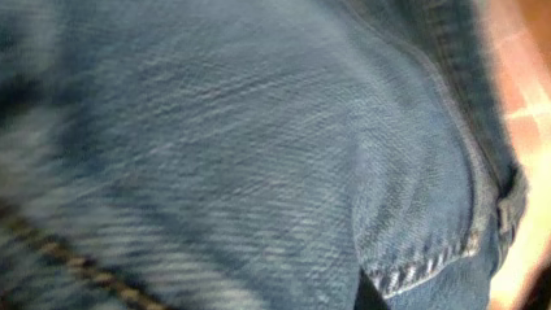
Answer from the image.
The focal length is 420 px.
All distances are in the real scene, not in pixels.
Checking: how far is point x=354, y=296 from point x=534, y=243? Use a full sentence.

Taking depth into account, point x=354, y=296 and point x=534, y=243 are 0.524 m apart.

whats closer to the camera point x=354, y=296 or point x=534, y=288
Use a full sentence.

Comparing how far point x=354, y=296 and point x=534, y=288 are from the camera, the nearer is point x=354, y=296.

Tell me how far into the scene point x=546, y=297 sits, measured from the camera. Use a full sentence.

Point x=546, y=297 is at a depth of 0.477 m.

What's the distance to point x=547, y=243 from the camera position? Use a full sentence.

From the lens, point x=547, y=243 is about 0.512 m away.

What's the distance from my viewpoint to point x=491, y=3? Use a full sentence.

From the lens, point x=491, y=3 is about 0.503 m away.

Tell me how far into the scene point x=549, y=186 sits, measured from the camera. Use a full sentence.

Point x=549, y=186 appears at a camera distance of 0.526 m.

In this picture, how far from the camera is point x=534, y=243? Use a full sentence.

From the lens, point x=534, y=243 is about 0.495 m away.

